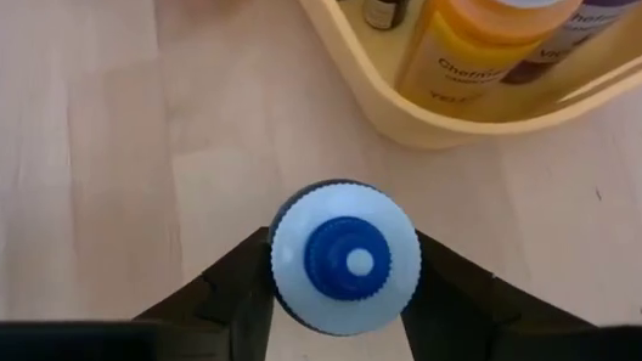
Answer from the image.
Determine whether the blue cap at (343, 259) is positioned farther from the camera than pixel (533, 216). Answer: No.
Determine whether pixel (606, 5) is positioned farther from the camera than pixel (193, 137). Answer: No.
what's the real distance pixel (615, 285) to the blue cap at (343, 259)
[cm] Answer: 14.7 cm.
